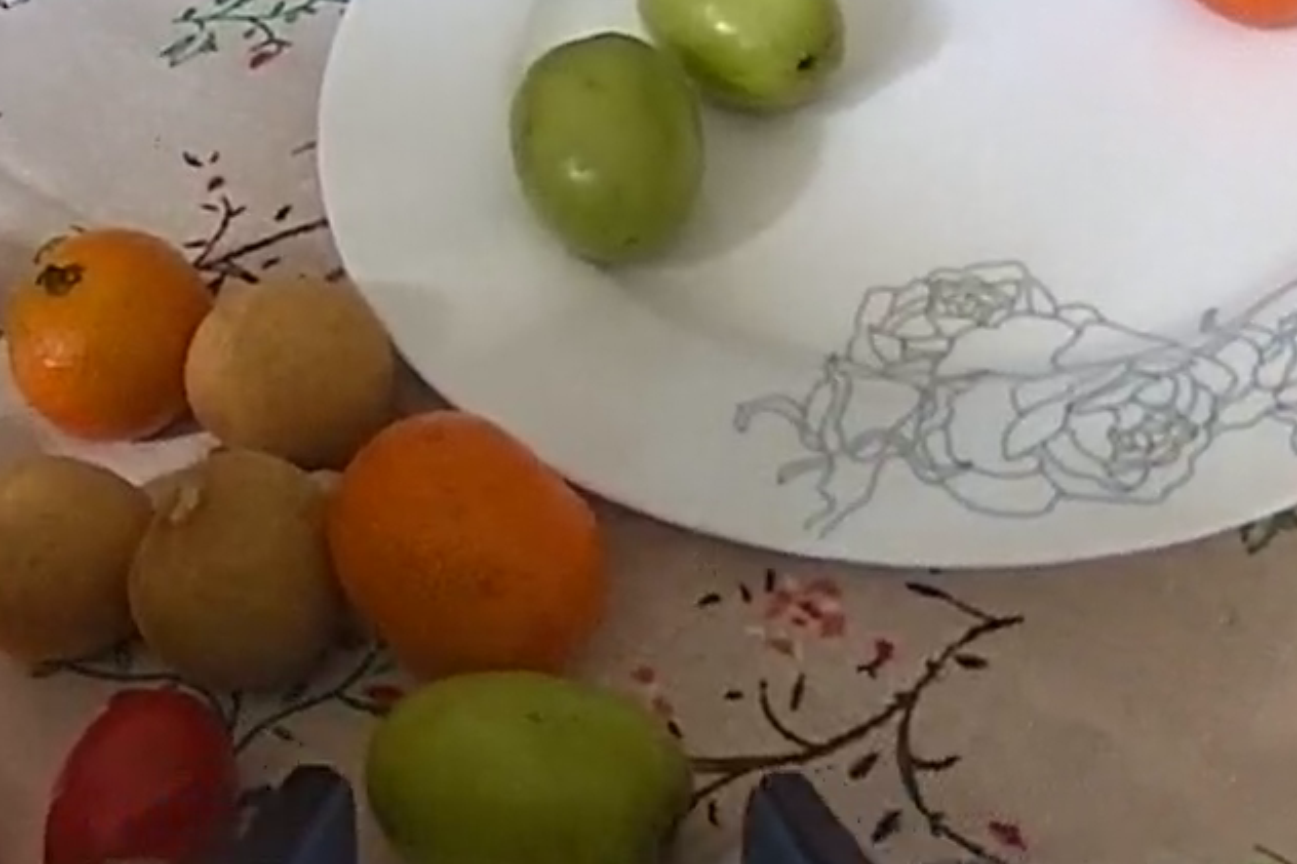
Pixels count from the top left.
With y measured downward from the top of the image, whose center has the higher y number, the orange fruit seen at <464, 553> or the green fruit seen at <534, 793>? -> The green fruit.
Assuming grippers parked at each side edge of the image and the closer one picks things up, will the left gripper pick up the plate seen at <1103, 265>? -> No.
